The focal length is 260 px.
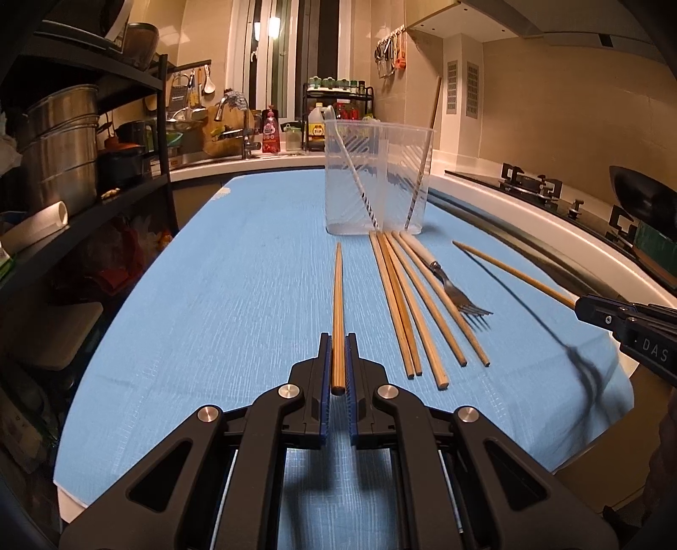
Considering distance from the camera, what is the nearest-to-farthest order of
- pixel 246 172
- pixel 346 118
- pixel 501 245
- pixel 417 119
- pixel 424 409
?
pixel 424 409
pixel 501 245
pixel 246 172
pixel 417 119
pixel 346 118

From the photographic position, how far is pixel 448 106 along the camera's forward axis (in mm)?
1003

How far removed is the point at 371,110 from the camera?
1.33 metres

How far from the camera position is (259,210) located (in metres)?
0.45

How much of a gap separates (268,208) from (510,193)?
52.6 cm

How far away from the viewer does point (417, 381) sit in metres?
0.15

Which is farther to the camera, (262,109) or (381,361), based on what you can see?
(262,109)

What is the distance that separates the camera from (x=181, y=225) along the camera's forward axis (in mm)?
920

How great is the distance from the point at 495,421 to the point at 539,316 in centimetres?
14.0

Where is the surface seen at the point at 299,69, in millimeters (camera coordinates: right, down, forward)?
(-249, -1293, 1242)

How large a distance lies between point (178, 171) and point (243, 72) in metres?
0.93

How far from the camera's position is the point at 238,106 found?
1.03 m

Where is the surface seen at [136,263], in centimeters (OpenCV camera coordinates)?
(-64.2, -3.7, 64.0)

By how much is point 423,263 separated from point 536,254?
0.858 ft

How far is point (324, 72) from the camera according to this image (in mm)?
1288

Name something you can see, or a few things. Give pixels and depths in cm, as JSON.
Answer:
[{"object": "blue worktop", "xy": [212, 296], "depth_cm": 21.8}, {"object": "holder", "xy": [379, 178], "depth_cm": 32.8}, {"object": "loose chopsticks", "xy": [414, 304], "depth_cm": 21.0}]

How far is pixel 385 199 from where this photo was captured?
0.34 m

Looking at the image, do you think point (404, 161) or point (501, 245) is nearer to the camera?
point (404, 161)
